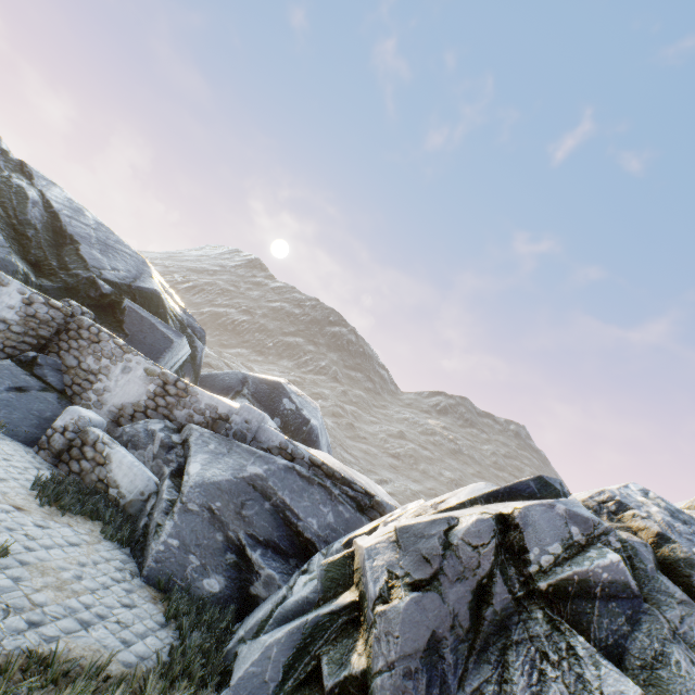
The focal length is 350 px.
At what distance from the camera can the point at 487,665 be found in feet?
11.1

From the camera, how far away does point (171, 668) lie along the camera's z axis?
418 centimetres

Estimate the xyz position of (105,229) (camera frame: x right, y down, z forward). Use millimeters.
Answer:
(-10783, -5258, 15508)

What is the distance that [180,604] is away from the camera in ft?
17.1

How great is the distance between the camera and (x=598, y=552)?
157 inches

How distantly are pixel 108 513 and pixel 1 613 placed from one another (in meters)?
3.01

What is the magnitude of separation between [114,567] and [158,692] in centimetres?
245

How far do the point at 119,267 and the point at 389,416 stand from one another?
70256 millimetres

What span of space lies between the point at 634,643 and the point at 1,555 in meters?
7.12

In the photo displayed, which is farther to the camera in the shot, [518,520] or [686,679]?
[518,520]

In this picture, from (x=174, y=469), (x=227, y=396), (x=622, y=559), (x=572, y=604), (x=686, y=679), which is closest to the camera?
(x=686, y=679)

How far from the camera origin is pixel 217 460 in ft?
23.4

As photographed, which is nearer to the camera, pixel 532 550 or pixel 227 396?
pixel 532 550

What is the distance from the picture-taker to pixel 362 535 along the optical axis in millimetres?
5617

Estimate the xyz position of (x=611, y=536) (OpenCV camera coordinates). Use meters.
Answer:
(3.20, 2.29, 4.21)

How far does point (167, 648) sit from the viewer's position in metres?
4.55

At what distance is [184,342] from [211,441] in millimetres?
7450

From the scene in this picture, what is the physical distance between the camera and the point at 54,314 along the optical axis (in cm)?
949

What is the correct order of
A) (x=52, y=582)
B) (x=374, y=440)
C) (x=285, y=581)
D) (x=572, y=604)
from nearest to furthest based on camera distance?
(x=572, y=604)
(x=52, y=582)
(x=285, y=581)
(x=374, y=440)

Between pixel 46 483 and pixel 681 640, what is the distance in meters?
9.16

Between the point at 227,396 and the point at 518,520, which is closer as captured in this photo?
the point at 518,520

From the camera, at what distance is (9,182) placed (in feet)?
43.5

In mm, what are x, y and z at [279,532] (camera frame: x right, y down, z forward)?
(-1328, 3624, 6801)
